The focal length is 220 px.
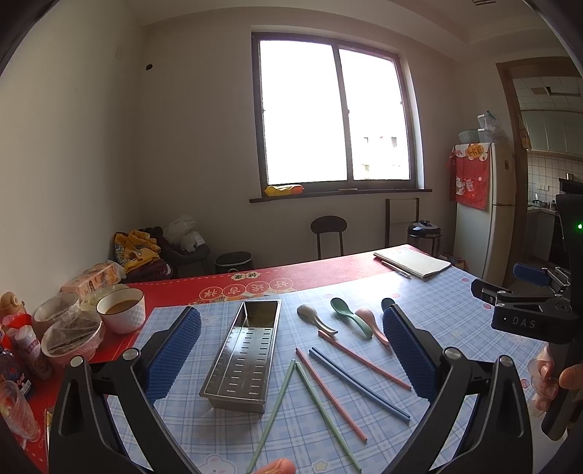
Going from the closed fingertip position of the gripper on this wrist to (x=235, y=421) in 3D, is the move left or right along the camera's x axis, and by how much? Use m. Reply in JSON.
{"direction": "left", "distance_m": 0.077}

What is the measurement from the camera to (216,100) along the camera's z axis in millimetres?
1231

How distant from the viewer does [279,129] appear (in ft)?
4.895

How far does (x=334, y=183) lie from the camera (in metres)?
1.644

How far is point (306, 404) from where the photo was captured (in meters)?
0.268

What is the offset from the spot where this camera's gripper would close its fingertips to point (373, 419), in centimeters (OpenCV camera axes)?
(11.5, 20.9, 9.1)

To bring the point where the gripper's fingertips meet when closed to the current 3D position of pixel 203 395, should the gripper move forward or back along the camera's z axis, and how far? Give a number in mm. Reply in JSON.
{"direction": "forward", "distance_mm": 114}

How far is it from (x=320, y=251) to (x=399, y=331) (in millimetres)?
1485

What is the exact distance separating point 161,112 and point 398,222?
198.5cm

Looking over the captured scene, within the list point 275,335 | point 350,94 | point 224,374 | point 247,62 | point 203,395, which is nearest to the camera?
point 203,395

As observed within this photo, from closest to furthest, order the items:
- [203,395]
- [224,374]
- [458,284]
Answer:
[203,395], [224,374], [458,284]

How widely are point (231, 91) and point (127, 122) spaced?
730 mm

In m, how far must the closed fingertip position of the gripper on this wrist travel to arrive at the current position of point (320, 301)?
0.451

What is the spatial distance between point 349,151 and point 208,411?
5.834 feet

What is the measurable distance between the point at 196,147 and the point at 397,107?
1765 millimetres

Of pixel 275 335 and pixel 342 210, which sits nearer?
pixel 275 335

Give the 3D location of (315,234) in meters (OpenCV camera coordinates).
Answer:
(0.177, -0.053, 1.564)

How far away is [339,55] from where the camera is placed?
1.402 metres

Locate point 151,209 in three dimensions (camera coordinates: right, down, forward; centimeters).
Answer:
(-93.2, -22.0, 129.1)

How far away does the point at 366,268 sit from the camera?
73.4 cm

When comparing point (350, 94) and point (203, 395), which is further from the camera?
point (350, 94)

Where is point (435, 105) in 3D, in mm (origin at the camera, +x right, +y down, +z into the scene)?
(1374, -1291, 1489)

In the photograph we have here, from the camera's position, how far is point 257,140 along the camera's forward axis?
54.19 inches

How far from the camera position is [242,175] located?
54.68 inches

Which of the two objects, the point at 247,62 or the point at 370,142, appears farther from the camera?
the point at 370,142

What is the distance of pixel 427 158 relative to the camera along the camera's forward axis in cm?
162.5

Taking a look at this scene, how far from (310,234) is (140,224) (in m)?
1.168
